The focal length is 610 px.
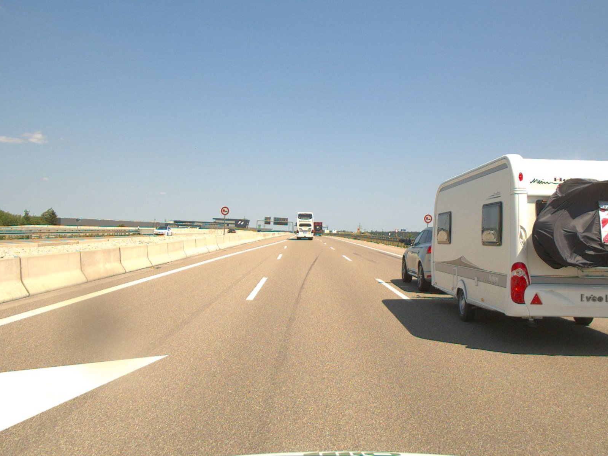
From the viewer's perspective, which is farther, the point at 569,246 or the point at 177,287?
the point at 177,287

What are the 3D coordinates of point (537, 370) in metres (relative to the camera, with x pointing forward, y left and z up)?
(6.83, -2.61, -1.52)

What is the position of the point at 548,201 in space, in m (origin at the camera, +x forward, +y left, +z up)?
(6.86, -2.76, 0.29)

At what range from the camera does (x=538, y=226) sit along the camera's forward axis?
7201 millimetres

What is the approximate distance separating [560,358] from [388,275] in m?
13.3

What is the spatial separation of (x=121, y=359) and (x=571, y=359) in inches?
211

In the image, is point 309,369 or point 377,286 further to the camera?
point 377,286

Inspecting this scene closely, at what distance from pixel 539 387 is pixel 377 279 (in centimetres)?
1242

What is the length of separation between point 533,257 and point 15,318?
7975 mm

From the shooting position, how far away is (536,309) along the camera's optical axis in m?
7.04

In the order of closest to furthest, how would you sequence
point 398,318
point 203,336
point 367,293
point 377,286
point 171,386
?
point 171,386 → point 203,336 → point 398,318 → point 367,293 → point 377,286

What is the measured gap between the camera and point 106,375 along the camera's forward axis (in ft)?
20.8

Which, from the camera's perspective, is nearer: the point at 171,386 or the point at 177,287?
the point at 171,386

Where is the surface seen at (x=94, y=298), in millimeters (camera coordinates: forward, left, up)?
(13102, 4424, -1411)

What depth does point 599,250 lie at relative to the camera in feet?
20.9

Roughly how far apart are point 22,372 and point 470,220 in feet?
23.2

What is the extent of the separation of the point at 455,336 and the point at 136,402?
16.6ft

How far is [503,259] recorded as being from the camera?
8.53 meters

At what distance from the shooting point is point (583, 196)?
6933mm

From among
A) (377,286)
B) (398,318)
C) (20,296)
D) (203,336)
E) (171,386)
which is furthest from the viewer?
(377,286)

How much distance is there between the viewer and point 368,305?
40.8 ft

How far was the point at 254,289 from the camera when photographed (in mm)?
15397

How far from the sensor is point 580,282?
6892mm
